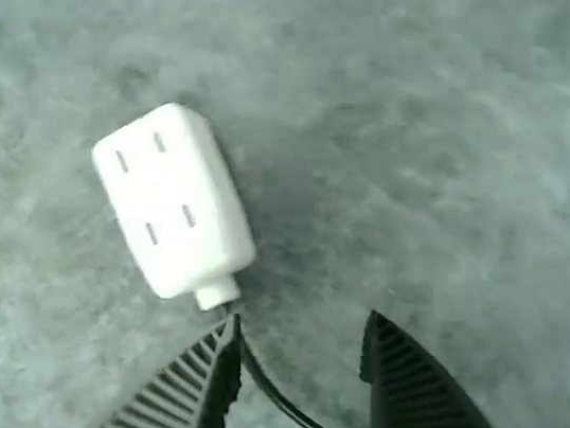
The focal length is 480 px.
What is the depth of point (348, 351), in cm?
14.9
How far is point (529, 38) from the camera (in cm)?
14.7
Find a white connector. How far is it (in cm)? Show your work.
Position in the image: (164, 175)
Edges: (141, 118), (217, 305)
Span in the image = sqrt((217 - 141)^2 + (305 - 118)^2) = 202 px
True span ≈ 5.7 cm
Distance from the camera = focal length * true span / span in the image = 480 * 5.7 / 202 = 13.5 cm
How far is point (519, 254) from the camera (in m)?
0.14
